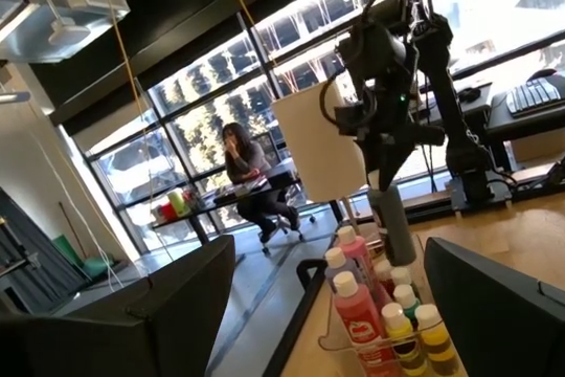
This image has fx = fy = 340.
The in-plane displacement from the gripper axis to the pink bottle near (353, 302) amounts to 6 centimeters right and 23 centimeters down.
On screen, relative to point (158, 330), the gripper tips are higher.
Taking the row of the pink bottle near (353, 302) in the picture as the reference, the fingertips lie above it.
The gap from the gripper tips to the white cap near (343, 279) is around 35 centimeters.
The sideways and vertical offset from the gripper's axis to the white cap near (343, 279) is 5 centimeters right and 20 centimeters down.
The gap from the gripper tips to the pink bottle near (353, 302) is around 35 centimeters.
